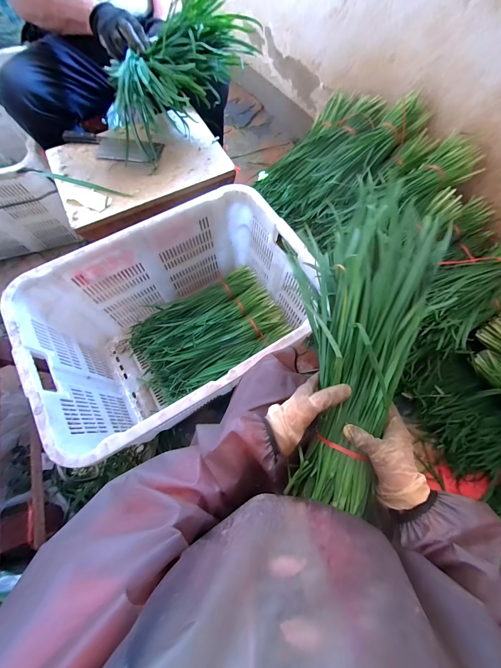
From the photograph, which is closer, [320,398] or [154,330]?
[320,398]

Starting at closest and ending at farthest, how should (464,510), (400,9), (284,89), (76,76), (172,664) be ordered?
1. (172,664)
2. (464,510)
3. (400,9)
4. (76,76)
5. (284,89)

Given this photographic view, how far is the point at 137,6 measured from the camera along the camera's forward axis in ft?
2.603

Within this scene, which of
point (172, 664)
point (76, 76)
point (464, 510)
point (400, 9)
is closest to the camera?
point (172, 664)

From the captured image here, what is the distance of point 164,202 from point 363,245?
586mm

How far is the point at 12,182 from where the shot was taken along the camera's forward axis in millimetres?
809

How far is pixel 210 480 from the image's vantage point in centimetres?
29.7

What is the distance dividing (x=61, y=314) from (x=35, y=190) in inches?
19.01

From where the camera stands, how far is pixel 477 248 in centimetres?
80.5

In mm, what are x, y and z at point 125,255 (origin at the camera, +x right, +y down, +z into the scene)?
(-339, -213, 711)

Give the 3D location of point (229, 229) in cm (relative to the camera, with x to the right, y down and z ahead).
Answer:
(-6.7, -33.3, 83.4)

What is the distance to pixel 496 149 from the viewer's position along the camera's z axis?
27.90 inches

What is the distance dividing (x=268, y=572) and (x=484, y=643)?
5.90 inches

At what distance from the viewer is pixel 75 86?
0.798 metres

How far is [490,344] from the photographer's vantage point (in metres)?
0.748

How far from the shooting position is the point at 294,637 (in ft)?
0.555

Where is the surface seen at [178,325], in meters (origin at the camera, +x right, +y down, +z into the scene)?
(-0.237, -0.028, 0.862)

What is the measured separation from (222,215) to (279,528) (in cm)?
76.0

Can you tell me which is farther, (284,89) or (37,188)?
(284,89)

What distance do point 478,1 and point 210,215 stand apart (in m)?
0.765

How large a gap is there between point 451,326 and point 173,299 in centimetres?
84.8

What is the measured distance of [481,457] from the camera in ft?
2.498

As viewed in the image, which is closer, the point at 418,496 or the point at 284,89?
the point at 418,496
